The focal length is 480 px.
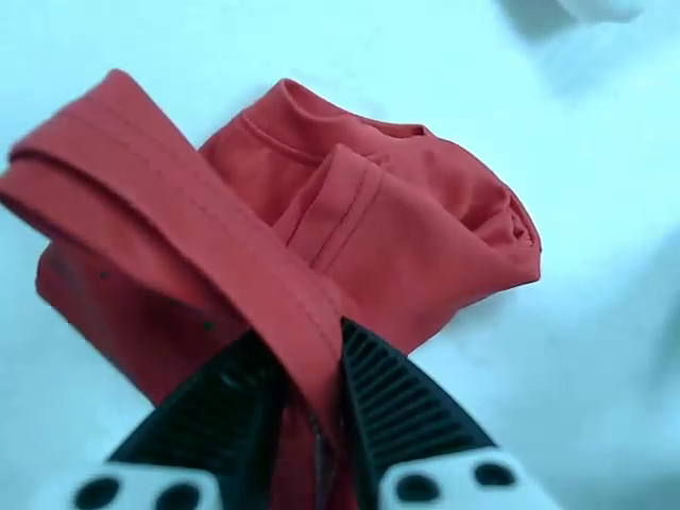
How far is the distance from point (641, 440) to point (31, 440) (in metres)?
0.284

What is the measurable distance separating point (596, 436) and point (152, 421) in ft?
0.676

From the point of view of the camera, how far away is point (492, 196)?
18.4 cm

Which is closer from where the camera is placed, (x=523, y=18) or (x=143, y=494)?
(x=143, y=494)

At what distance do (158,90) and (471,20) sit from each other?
12.9 centimetres

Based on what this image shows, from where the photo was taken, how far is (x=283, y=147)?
0.181 metres

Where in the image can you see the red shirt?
(425, 233)

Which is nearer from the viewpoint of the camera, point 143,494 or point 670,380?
point 143,494

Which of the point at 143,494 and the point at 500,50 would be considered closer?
the point at 143,494

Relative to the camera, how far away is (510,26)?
0.619 ft

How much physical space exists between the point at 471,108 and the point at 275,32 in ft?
0.277

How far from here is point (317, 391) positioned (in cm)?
11.2

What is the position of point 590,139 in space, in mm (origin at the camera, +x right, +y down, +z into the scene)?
(101, -46, 195)

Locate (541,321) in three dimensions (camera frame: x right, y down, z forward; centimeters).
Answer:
(8.8, 2.9, 20.9)

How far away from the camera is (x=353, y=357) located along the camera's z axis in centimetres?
11.0

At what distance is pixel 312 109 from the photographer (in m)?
0.182

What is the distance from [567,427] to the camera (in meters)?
0.218

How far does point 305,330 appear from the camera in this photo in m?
0.114
